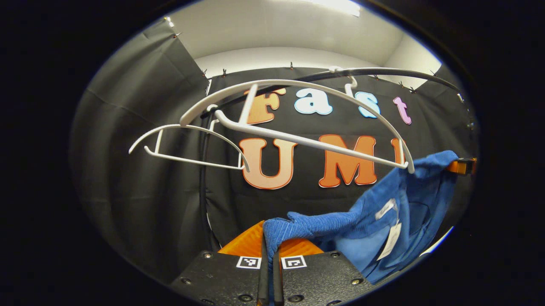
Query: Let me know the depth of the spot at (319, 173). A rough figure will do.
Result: 67 cm.
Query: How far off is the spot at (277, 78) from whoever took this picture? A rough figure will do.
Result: 82 cm.
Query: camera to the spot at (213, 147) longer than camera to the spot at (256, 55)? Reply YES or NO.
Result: NO.
